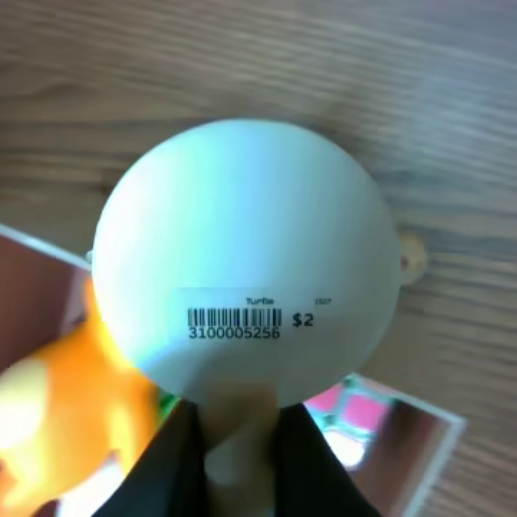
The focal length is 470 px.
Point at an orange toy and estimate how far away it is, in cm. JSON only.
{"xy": [69, 407], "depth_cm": 20.2}
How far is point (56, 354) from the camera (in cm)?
21.4
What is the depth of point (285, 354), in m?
0.080
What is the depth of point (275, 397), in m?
0.080
